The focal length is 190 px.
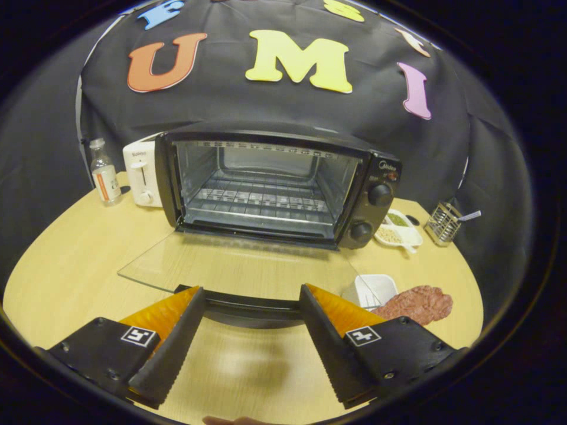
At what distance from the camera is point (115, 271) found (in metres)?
0.195

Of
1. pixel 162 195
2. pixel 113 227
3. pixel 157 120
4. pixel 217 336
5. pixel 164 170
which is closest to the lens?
pixel 217 336

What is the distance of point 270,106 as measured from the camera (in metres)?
0.498

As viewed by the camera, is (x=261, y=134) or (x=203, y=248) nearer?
(x=261, y=134)

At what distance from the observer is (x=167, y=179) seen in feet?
0.747

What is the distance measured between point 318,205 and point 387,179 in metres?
0.149

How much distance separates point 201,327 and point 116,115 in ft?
2.622

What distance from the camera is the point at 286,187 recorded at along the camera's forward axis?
41.2 centimetres

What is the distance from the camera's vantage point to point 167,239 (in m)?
0.284

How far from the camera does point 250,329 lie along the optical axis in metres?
0.186

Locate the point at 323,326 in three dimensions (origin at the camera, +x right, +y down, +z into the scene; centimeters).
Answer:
(2.7, 7.4, 8.9)

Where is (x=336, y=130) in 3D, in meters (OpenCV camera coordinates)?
(0.185, -0.305, 0.550)

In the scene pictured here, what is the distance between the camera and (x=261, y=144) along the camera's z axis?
215 millimetres

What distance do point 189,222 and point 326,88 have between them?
1.962ft

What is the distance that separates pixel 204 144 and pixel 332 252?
0.286 m

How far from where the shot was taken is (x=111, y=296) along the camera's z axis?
15.7 centimetres

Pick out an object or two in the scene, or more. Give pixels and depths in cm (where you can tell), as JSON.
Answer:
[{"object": "wire rack", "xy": [260, 203]}, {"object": "toaster oven", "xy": [277, 183], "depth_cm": 42.7}, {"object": "small white square tray", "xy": [377, 288], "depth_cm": 23.3}, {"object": "wire mesh holder", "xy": [442, 224]}, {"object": "small clear bottle", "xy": [104, 172]}, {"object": "white pop-up toaster", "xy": [142, 174], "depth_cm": 29.3}]

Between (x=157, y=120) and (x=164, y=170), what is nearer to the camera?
(x=164, y=170)
